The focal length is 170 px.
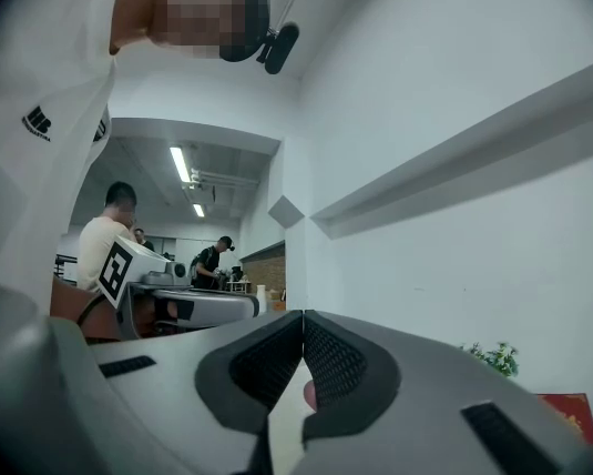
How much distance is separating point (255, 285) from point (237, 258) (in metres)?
2.361

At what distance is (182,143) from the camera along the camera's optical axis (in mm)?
2253

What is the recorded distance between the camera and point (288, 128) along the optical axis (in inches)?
52.77

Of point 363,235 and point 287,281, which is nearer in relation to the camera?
point 363,235

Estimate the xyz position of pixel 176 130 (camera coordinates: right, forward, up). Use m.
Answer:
(-0.985, 1.024, 0.847)

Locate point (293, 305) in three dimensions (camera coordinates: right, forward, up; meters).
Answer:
(-0.028, 1.254, -0.534)

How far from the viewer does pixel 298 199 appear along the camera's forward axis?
1.134 meters

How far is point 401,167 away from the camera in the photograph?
1.644ft

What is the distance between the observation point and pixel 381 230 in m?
0.758

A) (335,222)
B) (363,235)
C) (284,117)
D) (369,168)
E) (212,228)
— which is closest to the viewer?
(369,168)

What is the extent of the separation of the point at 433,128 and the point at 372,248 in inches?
23.69

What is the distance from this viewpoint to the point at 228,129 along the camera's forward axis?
1.114m

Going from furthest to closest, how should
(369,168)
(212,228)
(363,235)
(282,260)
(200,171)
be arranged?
(212,228) > (200,171) > (282,260) > (363,235) > (369,168)

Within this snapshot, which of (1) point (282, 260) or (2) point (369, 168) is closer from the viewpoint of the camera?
(2) point (369, 168)

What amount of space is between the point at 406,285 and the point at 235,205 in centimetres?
516.3

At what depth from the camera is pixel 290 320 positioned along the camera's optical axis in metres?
0.097

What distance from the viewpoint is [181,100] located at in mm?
943

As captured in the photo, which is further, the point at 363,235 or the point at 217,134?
the point at 217,134

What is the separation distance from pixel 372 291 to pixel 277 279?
5.680ft

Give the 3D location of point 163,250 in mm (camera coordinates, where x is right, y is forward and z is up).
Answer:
(-5104, 5446, -559)

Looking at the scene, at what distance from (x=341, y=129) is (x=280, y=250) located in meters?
1.765

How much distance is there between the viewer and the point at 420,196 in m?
0.561

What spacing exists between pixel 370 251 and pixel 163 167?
460.3 cm
